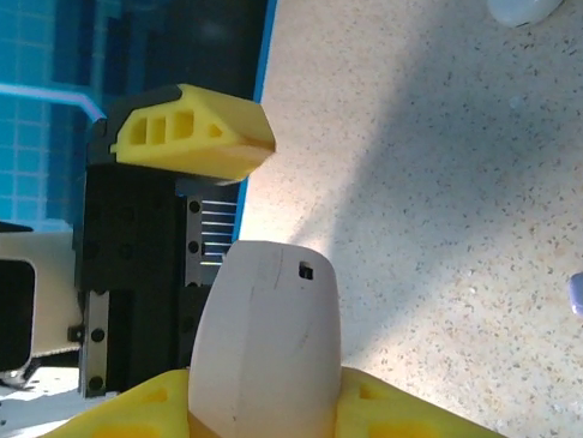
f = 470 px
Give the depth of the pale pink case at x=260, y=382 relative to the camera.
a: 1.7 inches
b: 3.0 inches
b
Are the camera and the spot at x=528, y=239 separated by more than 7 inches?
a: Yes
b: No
a
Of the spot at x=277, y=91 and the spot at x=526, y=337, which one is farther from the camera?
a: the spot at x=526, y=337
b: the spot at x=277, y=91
b
